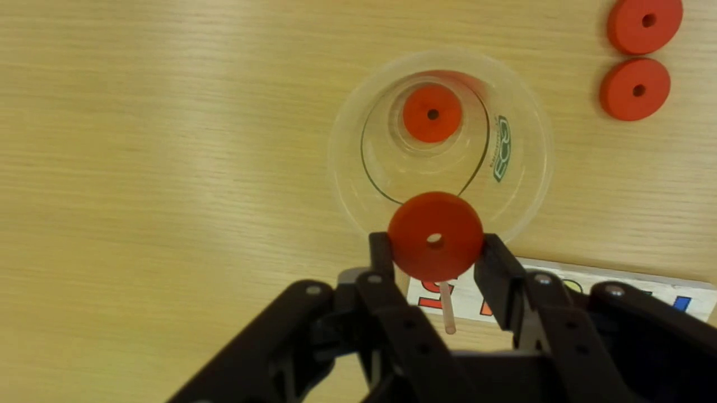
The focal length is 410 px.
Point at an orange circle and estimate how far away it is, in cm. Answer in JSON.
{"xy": [434, 216], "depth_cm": 16.3}
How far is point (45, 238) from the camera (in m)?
0.334
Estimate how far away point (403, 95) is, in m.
0.262
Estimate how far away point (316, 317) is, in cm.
11.0
